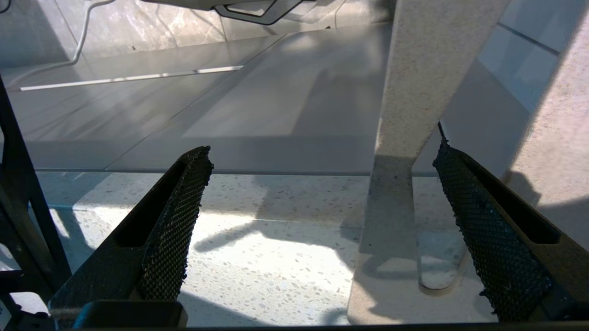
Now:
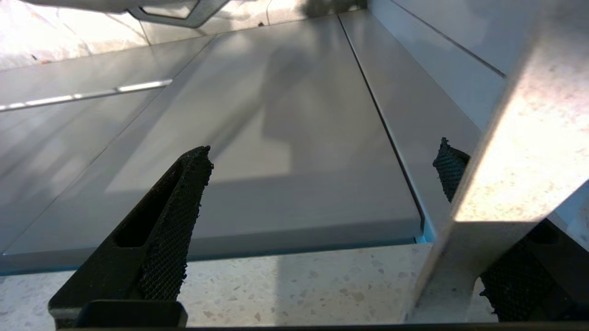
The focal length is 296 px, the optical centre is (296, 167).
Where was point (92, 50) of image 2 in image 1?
[179, 43]
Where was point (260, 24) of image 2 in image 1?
[327, 27]
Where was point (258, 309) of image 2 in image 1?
[293, 204]
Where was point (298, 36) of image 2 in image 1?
[362, 38]
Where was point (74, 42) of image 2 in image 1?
[165, 37]
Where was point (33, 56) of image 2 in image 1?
[133, 47]
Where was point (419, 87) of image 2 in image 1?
[470, 80]
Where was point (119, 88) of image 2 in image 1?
[198, 70]
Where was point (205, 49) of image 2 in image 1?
[273, 45]
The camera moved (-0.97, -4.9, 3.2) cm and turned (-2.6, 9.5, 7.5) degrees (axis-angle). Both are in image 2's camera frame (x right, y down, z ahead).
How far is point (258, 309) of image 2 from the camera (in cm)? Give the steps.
Same point in image 1: (293, 204)
Lens distortion: small
Corrected for the turn = (293, 204) rotated by (2.6, -9.5, -7.5) degrees = (248, 194)
Parallax in y = 194 - 309 = -115 px
Pixels from centre = 194 - 167 = 27 px
Depth = (focal length · move down - pixels from centre · move ahead) / parallax = (296 · (-4.9) - 27 · 3.2) / (-115) = (-1450.4 - 86.4) / (-115) = -1536.8 / (-115) = 13.4 cm
